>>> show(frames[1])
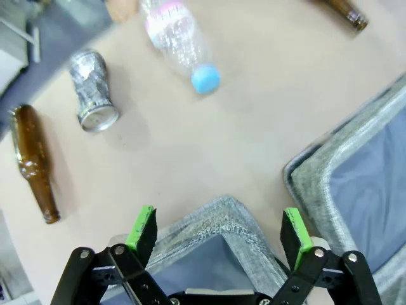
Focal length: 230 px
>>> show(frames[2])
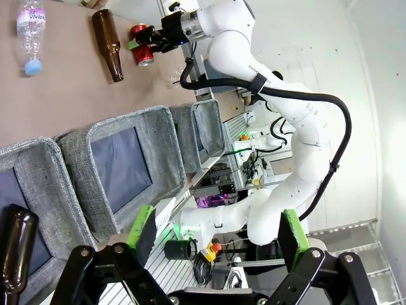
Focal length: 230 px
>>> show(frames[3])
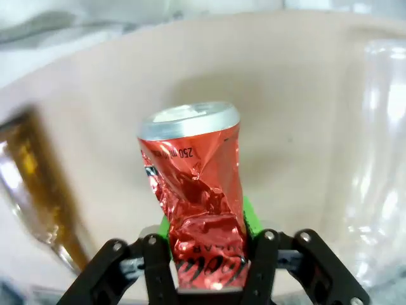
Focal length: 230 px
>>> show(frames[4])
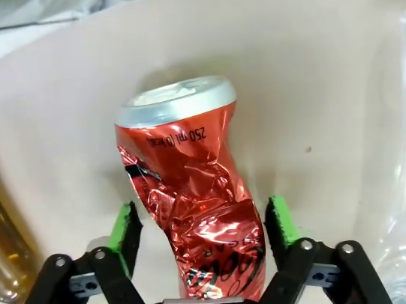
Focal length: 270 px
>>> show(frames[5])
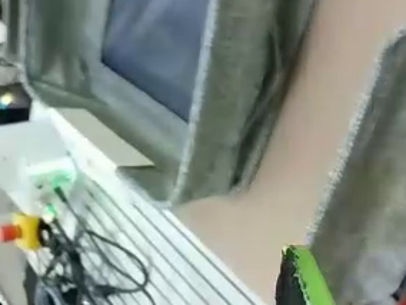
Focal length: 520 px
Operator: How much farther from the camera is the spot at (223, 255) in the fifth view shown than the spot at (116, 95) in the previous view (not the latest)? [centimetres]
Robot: 35 cm.
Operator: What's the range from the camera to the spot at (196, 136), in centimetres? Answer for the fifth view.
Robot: 36 cm.
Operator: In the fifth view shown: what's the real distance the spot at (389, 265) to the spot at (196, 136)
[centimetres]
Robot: 16 cm.
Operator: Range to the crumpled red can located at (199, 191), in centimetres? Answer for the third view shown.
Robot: 10 cm.
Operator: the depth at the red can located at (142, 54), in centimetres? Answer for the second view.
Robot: 61 cm.
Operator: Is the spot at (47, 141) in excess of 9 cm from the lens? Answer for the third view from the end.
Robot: Yes.
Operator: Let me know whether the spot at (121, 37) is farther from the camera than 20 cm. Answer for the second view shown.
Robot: Yes.
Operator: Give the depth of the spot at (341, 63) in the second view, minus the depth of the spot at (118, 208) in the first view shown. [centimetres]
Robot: 289 cm.
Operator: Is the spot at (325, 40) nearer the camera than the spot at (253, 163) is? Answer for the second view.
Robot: No.
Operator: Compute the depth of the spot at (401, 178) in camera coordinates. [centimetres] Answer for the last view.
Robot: 31 cm.
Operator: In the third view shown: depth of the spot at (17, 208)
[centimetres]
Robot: 16 cm.
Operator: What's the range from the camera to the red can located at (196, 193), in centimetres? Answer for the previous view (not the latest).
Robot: 11 cm.
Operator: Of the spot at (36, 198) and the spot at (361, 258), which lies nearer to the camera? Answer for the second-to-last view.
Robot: The spot at (361, 258).
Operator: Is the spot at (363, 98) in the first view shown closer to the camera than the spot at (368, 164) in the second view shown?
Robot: Yes.
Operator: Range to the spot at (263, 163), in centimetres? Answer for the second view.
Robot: 327 cm.
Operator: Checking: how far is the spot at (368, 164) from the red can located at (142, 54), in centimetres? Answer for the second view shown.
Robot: 440 cm.
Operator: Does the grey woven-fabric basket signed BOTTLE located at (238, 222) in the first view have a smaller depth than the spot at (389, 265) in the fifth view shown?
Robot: Yes.
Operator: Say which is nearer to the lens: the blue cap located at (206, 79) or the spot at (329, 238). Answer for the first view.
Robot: The spot at (329, 238).
